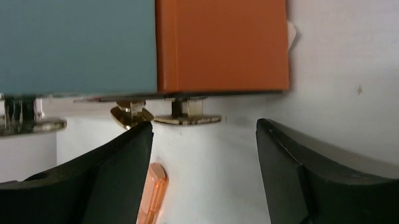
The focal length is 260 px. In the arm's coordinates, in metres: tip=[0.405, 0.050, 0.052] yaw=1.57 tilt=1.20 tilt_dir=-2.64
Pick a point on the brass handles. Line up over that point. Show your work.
Brass handles: at (186, 119)
Where the gripper would land: (239, 123)
Gap right in the image ≈ -0.003 m
Gap up in the image ≈ 0.003 m
Image right, in the arm's axes = (cos(yaw), sin(yaw)) = (cos(1.57), sin(1.57)) = (0.001, 1.000)
Image up, in the arm's axes = (-sin(yaw), cos(yaw)) = (-1.000, 0.001)
Move = gap right · image right + gap up · image up = -0.003 · (0.001, 1.000) + 0.003 · (-1.000, 0.001) = (-0.003, -0.003) m
New position = tip + move = (0.405, 0.050) + (-0.003, -0.003) = (0.402, 0.047) m
Length of the move = √((-0.003)² + (-0.003)²) = 0.004 m
Lined up before the move (within 0.02 m)? 0.004 < 0.02, so yes
